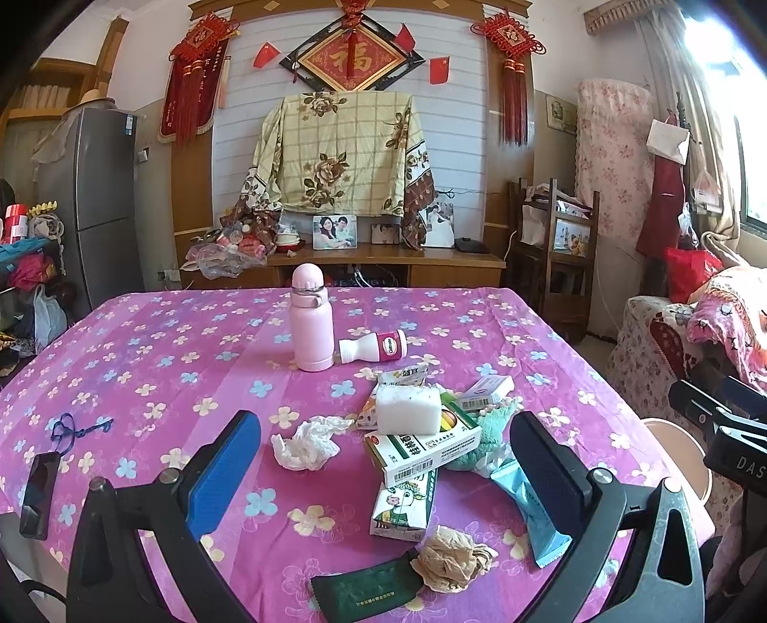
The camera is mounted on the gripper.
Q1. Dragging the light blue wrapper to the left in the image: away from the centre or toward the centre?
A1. toward the centre

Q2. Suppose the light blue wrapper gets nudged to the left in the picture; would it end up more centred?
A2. yes

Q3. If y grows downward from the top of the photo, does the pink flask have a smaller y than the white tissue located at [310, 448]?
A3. yes

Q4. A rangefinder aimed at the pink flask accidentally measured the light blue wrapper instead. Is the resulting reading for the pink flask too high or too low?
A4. too low

